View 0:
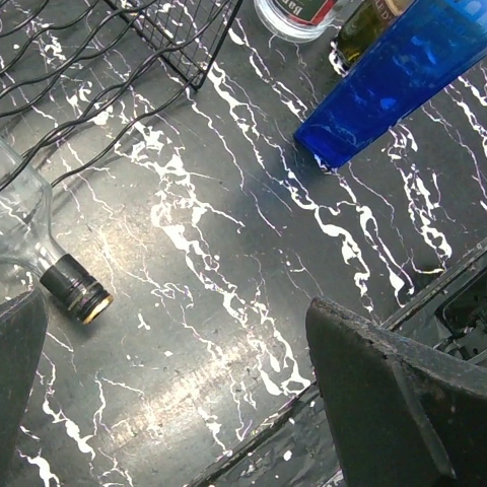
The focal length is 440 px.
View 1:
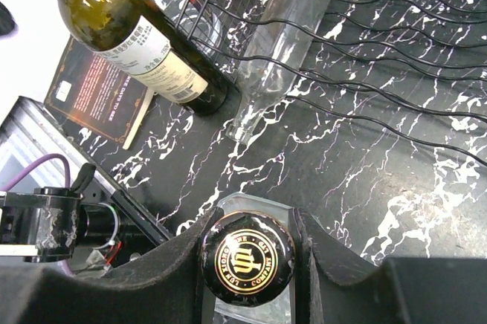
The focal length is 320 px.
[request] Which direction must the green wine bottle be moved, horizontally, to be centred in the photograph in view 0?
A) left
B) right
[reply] A) left
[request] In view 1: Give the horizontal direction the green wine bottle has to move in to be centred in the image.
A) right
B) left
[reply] A) right
